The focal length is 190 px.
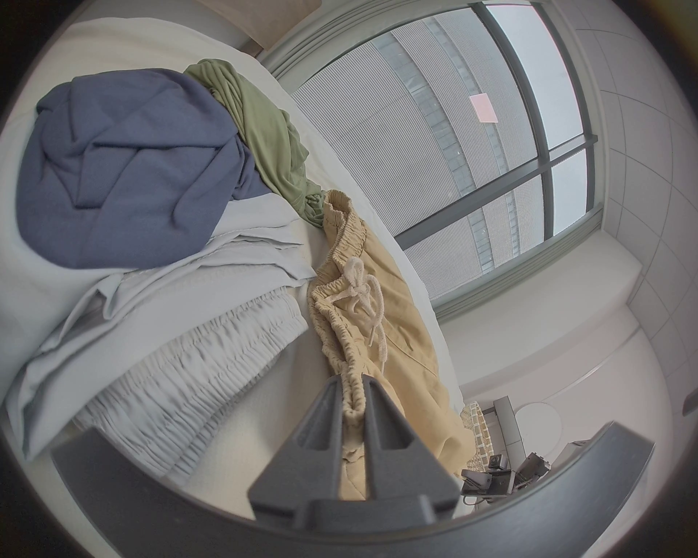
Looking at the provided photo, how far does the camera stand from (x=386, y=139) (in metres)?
1.099

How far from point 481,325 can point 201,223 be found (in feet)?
7.557

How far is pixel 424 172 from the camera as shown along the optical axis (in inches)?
49.17

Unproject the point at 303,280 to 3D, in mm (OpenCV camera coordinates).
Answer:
(-42, 1, 165)

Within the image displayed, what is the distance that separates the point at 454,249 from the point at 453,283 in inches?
17.00

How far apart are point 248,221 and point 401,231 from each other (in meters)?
1.575

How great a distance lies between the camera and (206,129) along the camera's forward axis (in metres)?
0.099

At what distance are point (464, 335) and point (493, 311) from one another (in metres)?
0.409

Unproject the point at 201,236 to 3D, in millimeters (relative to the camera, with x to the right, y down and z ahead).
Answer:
(-82, -24, 86)

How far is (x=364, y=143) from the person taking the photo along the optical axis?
3.709ft

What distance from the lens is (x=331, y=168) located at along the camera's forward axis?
576mm

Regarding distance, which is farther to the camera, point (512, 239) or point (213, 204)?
point (512, 239)

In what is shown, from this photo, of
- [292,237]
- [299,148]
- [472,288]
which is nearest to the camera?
[292,237]

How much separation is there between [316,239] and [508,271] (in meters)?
2.128

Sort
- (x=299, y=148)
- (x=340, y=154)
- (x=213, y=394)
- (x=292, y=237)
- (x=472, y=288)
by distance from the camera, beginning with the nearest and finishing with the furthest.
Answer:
(x=213, y=394), (x=292, y=237), (x=299, y=148), (x=340, y=154), (x=472, y=288)

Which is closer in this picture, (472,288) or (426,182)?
(426,182)

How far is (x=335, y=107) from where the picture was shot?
968 millimetres

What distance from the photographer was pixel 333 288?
15.6cm

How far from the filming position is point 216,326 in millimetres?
71

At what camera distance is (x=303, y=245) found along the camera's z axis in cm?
21.3

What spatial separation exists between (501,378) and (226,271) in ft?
8.062

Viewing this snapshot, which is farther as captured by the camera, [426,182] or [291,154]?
[426,182]

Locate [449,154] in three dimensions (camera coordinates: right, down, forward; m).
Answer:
(0.751, -0.941, 1.144)
